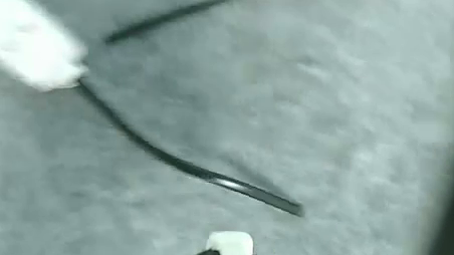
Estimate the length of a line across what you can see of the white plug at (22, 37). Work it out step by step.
Physical span ≈ 3.3 cm
Edges: (0, 65), (44, 10)
Span in pixels = sqrt((44 - 0)^2 + (65 - 10)^2) = 70 px
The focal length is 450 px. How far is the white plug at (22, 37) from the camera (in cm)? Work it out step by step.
Distance from the camera = focal length * physical span / span in pixels = 450 * 3.3 / 70 = 21.2 cm
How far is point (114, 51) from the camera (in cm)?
21.6
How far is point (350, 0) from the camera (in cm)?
22.0
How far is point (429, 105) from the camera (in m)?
0.218
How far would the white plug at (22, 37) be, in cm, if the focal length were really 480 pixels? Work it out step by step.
Distance from the camera = focal length * physical span / span in pixels = 480 * 3.3 / 70 = 22.6 cm
